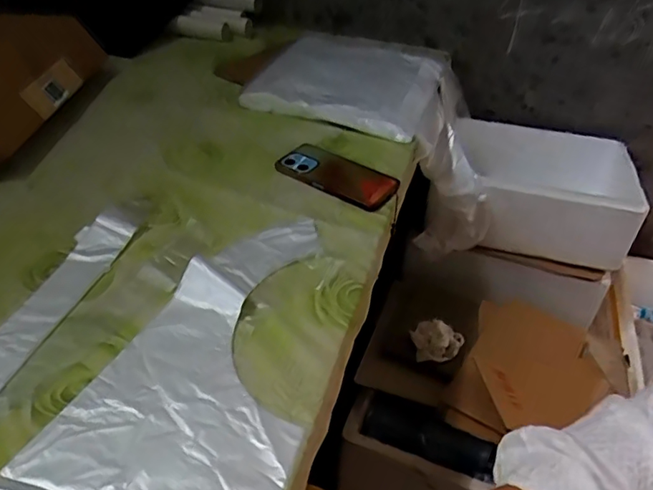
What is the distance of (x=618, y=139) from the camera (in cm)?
117.0

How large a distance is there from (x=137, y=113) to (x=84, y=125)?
7.9 cm

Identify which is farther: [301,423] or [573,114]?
[573,114]

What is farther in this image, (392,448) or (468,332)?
(468,332)

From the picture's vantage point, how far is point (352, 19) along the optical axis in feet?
3.49

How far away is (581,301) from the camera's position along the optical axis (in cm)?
104.4

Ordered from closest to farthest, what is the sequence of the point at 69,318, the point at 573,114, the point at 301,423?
the point at 301,423
the point at 69,318
the point at 573,114

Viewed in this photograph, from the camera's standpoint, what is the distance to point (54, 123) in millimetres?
780

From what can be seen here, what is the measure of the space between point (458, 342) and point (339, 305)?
1.400 feet

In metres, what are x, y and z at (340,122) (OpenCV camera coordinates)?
(0.021, -0.185, 0.806)

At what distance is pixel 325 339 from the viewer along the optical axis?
51.5 cm

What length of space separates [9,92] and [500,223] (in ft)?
2.75

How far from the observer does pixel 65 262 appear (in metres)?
0.57

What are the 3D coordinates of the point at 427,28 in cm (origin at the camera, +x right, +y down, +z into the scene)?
(20.5, -44.2, 108.4)

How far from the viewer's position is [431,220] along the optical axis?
1042 millimetres

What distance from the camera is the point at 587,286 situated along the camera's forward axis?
1039 mm

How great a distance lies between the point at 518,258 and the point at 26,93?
890 mm

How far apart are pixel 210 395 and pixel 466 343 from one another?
1.943 ft

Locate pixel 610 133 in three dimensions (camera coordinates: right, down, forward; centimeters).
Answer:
(63.4, -24.9, 118.5)

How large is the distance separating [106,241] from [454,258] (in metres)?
0.68

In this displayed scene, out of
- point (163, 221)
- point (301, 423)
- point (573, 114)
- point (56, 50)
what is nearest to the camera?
point (301, 423)

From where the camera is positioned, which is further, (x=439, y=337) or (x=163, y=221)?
(x=439, y=337)

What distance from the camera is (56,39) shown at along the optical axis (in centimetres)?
78.7
